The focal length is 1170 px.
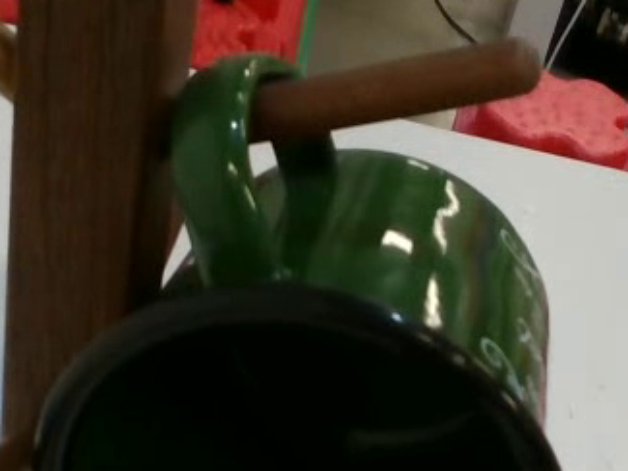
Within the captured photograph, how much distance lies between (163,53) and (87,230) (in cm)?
3.6

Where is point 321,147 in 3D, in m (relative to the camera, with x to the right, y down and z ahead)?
(0.002, -0.017, 0.228)

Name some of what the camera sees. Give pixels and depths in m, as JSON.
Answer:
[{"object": "peg", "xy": [393, 91], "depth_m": 0.188}]

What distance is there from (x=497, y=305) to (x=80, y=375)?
0.236ft

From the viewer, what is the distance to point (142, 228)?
0.681ft

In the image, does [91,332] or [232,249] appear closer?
[232,249]

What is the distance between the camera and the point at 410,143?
29.74 inches

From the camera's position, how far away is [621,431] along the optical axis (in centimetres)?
56.7

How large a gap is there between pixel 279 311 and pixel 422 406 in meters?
0.087

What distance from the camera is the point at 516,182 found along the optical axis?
0.744 meters

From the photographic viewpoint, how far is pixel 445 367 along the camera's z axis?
0.177 metres

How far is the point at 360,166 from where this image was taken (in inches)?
9.01

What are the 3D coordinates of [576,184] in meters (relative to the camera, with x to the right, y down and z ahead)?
(0.171, -0.034, 0.755)

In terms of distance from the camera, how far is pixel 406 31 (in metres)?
2.330

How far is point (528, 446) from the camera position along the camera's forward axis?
0.175 m

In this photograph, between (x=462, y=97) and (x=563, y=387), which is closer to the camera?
(x=462, y=97)
